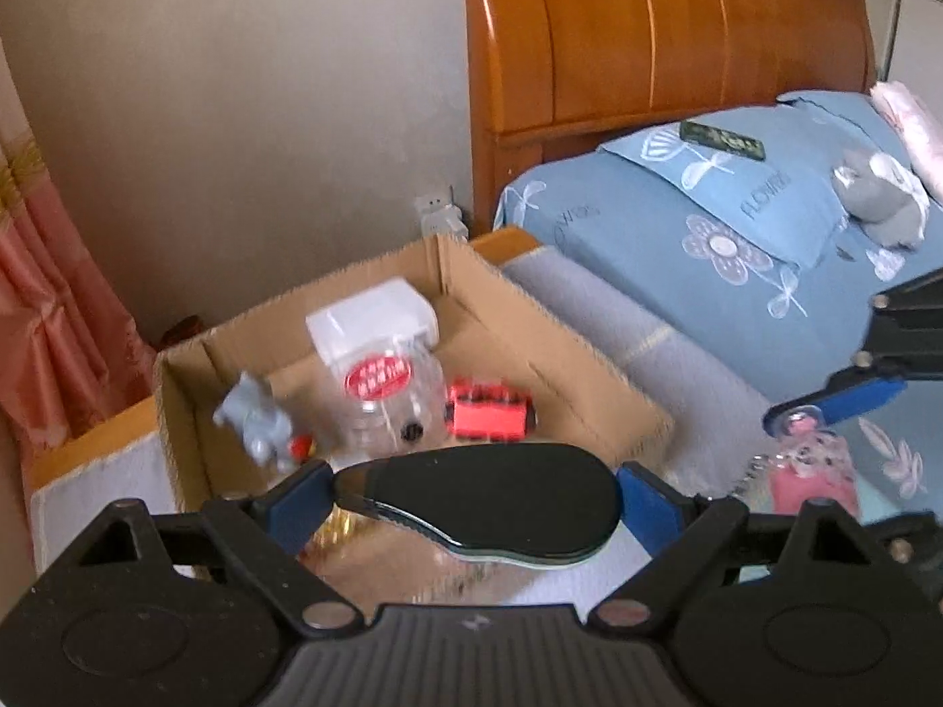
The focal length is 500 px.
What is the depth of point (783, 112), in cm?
93.5
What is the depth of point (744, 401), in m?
0.35
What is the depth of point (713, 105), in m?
0.98
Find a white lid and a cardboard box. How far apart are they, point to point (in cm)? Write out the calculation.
White lid: at (389, 311), depth ≈ 36.5 cm
Cardboard box: at (494, 329), depth ≈ 39.4 cm
Offset across the image ≈ 7.9 cm
Depth offset = 39.4 − 36.5 = 2.9 cm
Distance = √(offset across the image² + depth offset²) = √(7.9² + 2.9²) = 8.4 cm
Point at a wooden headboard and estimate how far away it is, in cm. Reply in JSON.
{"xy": [614, 17], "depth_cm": 75.3}
